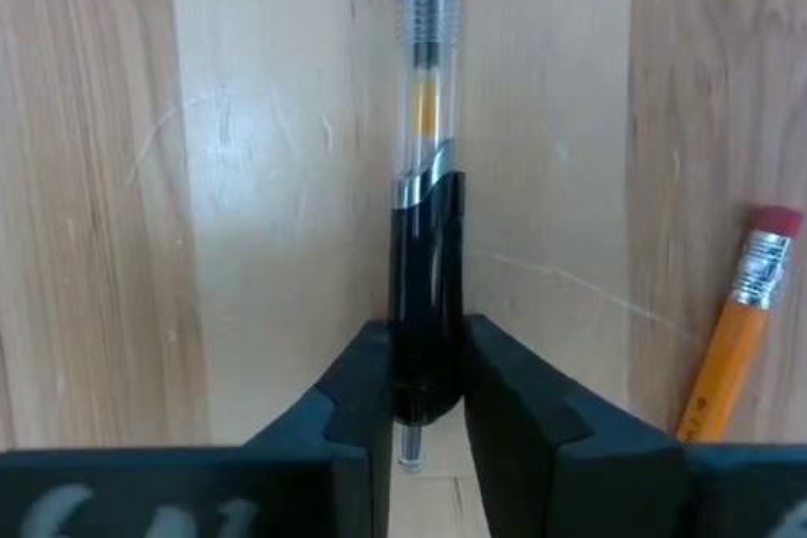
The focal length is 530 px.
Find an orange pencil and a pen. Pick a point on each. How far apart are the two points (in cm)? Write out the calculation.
Orange pencil: at (728, 360), depth ~ 10.0 cm
Pen: at (427, 229), depth ~ 9.5 cm
Gap across the image ~ 6.3 cm
Depth gap = 10.0 - 9.5 = 0.5 cm
Straight-line distance = sqrt(gap across the image**2 + depth gap**2) = sqrt(6.3**2 + 0.5**2) = 6.3 cm
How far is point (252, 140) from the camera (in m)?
0.100
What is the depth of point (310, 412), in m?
0.067
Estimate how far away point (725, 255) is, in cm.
10.0
